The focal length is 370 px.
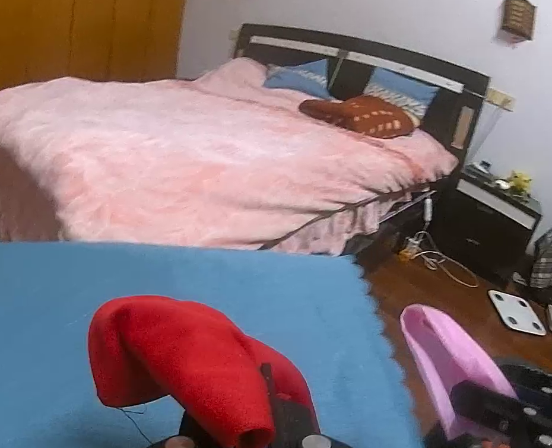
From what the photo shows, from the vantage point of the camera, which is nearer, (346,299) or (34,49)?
(346,299)

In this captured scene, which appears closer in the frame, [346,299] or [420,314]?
[420,314]

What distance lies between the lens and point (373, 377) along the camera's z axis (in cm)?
34.5

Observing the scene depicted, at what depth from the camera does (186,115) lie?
1240mm

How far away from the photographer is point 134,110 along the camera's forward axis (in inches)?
45.49

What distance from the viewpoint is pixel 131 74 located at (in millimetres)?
2995

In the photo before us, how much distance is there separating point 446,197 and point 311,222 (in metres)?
1.172

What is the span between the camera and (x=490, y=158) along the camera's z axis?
1864 mm

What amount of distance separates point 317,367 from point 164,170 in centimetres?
48.2

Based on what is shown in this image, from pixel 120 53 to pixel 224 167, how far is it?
2790 millimetres

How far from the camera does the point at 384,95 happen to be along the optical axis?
6.478 ft

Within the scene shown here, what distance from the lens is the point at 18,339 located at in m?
0.284

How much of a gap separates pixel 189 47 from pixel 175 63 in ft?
0.770

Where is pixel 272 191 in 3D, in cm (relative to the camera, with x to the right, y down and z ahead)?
(-0.7, -7.1, 80.2)

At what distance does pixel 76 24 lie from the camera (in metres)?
2.343

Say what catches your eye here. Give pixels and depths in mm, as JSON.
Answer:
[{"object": "red glove", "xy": [181, 355], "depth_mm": 93}, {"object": "nightstand", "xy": [492, 215], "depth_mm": 1615}, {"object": "blue-covered table", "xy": [8, 351], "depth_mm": 267}, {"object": "pink bed", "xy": [197, 161], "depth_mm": 734}]

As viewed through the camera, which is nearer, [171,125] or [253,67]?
[171,125]

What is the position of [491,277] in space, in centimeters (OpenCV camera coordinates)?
(115.3, 24.1, 168.5)
